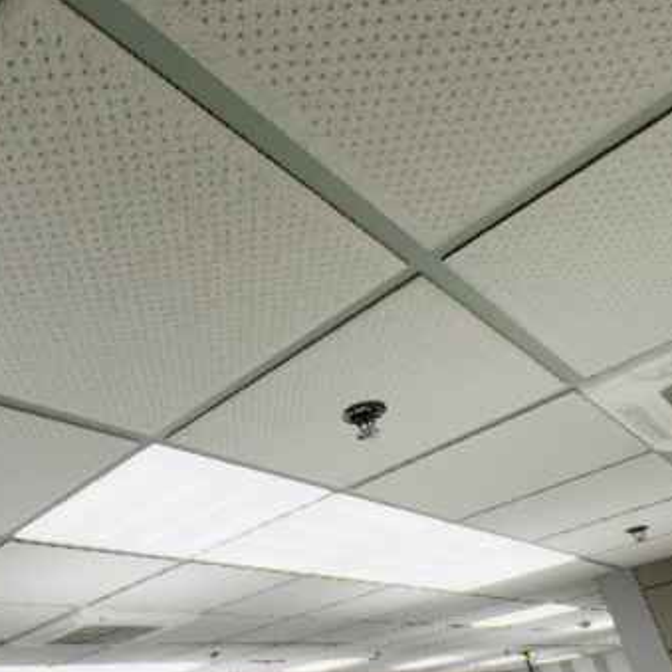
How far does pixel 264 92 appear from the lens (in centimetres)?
108

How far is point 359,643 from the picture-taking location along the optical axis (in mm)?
7039

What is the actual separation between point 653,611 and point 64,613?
4633 millimetres

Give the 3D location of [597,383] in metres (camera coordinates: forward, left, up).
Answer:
(2.25, -0.83, -0.18)

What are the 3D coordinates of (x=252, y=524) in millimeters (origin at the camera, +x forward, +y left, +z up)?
(2804, 387, -871)

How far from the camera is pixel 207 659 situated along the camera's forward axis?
6169 millimetres

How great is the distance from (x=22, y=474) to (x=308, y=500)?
122 cm

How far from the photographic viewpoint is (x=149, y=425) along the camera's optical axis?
6.06 ft

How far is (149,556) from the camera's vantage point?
2930 millimetres

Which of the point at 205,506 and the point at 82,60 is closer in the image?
the point at 82,60

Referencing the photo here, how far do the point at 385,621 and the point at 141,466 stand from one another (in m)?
4.74

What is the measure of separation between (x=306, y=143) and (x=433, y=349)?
0.84 meters

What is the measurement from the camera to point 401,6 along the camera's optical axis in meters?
1.04

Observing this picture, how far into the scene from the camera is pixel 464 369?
2005 millimetres

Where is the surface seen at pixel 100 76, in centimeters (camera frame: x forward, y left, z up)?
(97, 36, 38)

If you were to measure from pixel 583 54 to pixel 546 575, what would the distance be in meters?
4.91

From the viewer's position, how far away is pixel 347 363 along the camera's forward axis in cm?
182

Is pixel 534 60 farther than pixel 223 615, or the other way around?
pixel 223 615

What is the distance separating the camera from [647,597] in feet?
17.8

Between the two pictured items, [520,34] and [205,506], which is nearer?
[520,34]

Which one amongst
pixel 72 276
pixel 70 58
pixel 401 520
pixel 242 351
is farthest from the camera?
pixel 401 520

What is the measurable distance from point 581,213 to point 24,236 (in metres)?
1.16

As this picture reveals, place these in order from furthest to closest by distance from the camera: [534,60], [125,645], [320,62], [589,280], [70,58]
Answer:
[125,645] → [589,280] → [534,60] → [320,62] → [70,58]
